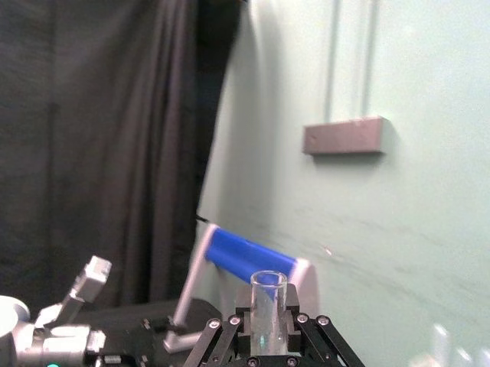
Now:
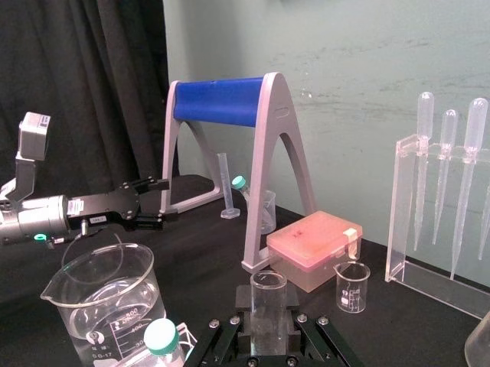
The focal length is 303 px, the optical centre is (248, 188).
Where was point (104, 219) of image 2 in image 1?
[118, 359]
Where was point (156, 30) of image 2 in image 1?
[203, 158]
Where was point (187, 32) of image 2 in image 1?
[229, 163]
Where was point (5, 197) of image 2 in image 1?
[43, 326]
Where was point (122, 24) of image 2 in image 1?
[178, 155]
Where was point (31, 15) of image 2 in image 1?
[108, 130]
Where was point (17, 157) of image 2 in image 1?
[72, 294]
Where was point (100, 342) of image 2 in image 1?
out of view
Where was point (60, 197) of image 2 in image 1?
[86, 328]
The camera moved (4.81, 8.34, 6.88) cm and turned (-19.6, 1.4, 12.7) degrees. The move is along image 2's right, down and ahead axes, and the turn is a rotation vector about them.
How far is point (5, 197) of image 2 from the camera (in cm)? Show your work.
In image 1: (43, 326)
Lens distortion: small
Without the rotation = (43, 326) rotated by (19.6, -1.4, -12.7) degrees = (77, 253)
Shift in x = 77 - 5 = 72 px
Pixels from centre = 77 - 248 = -171 px
Depth = (focal length * move right - pixels from centre * move ahead) / shift = (303 * 4.81 - (-171) * 6.88) / 72 = (1457.43 - (-1176.48)) / 72 = 2633.91 / 72 = 36.6 cm
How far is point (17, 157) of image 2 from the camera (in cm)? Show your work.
In image 1: (72, 294)
Lens distortion: small
Without the rotation = (72, 294) rotated by (19.6, -1.4, -12.7) degrees = (91, 222)
Shift in x = 91 - 17 = 74 px
Pixels from centre = 91 - 248 = -157 px
Depth = (focal length * move right - pixels from centre * move ahead) / shift = (303 * 4.81 - (-157) * 6.88) / 74 = (1457.43 - (-1080.16)) / 74 = 2537.59 / 74 = 34.3 cm
